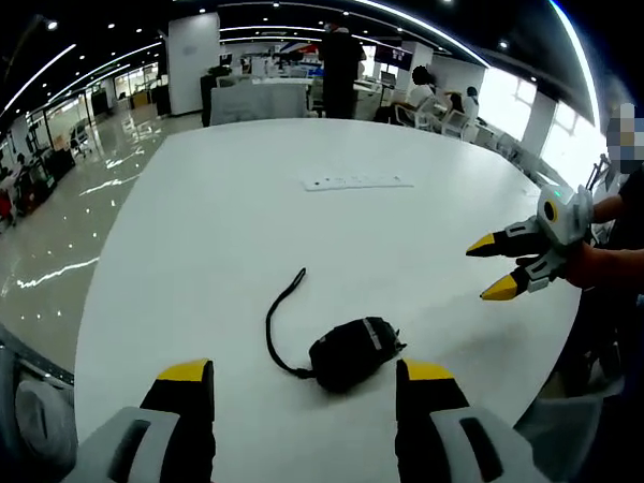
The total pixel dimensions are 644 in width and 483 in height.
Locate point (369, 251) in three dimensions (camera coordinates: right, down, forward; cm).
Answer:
(7.8, 1.6, 36.8)

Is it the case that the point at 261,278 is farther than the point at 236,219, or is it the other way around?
the point at 236,219

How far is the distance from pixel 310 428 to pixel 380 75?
4511 millimetres

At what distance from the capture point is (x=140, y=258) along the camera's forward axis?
0.975 ft

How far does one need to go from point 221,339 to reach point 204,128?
0.856 metres

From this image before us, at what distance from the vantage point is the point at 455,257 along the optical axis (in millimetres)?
386

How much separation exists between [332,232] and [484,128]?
4.960 meters

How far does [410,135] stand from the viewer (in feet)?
3.077

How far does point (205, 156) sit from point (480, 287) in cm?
74.1

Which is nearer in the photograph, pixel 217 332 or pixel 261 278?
pixel 217 332

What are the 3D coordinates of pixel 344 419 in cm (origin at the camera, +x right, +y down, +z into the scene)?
(2.5, 19.0, 18.9)

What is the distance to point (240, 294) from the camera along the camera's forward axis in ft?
0.935

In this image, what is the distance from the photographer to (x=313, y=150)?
2.074 feet

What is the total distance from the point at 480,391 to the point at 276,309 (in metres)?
0.313

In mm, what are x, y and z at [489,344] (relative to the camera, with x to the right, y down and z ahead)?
(268, 157, 260)

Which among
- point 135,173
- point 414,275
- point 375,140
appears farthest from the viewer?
point 135,173

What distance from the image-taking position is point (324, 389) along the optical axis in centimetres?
21.3

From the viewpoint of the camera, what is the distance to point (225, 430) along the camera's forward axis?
0.162 meters

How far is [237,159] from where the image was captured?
552 millimetres

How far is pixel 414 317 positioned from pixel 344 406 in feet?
0.514

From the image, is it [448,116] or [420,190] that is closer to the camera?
[420,190]

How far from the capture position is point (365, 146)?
711 mm

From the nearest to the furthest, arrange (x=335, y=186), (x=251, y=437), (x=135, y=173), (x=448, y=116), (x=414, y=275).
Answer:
(x=251, y=437) → (x=414, y=275) → (x=335, y=186) → (x=135, y=173) → (x=448, y=116)
